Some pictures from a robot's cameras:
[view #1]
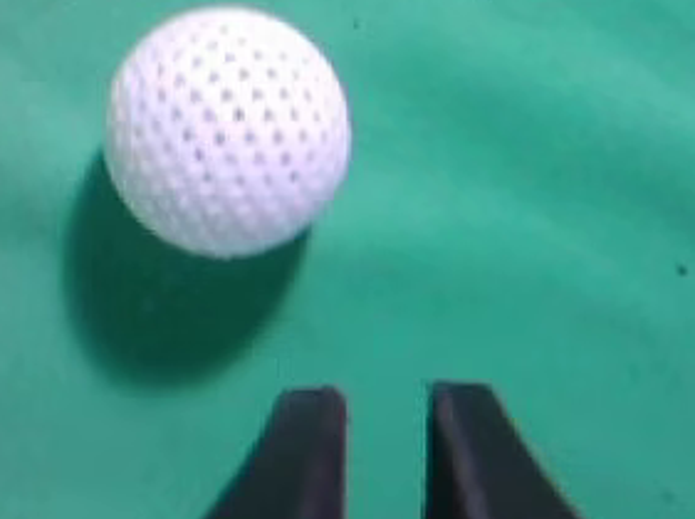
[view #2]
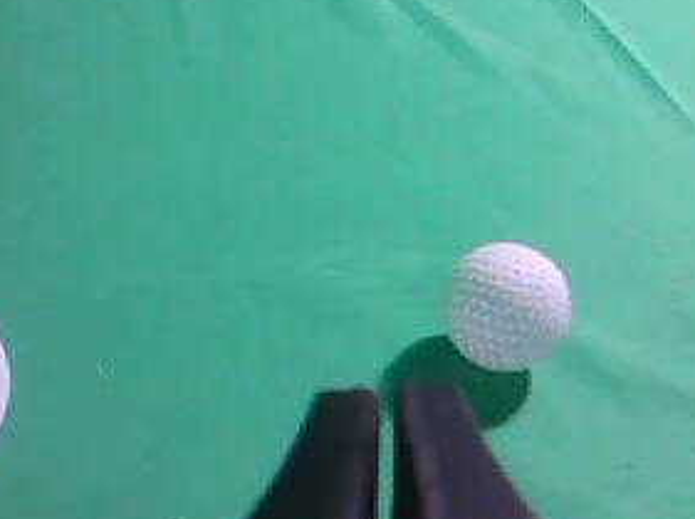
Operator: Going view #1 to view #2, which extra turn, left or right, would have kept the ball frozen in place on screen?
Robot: Right
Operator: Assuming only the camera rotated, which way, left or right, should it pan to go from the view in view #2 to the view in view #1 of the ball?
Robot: Right
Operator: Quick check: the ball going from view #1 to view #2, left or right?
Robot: Right
